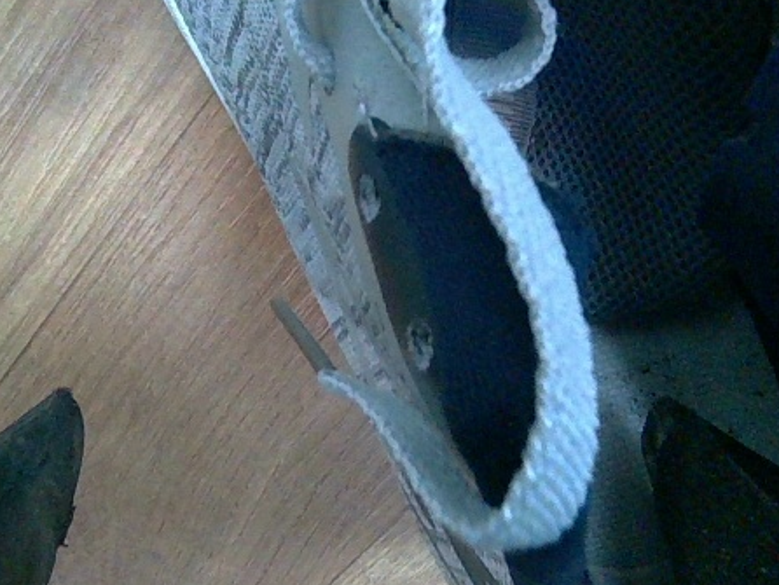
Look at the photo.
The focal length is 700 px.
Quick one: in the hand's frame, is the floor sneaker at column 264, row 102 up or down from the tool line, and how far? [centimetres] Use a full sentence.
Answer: For the arm to point straight at the floor sneaker at column 264, row 102, its up/down shift in gripper coordinates is 4.0 cm up.
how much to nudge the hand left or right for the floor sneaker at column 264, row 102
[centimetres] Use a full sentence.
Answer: The off-center distance of the floor sneaker at column 264, row 102 from the gripper centerline is 1.3 cm left.
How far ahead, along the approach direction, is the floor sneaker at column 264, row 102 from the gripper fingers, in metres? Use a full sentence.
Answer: The forward offset of the floor sneaker at column 264, row 102 from the gripper's fingertips along the tool axis is 0.020 m.
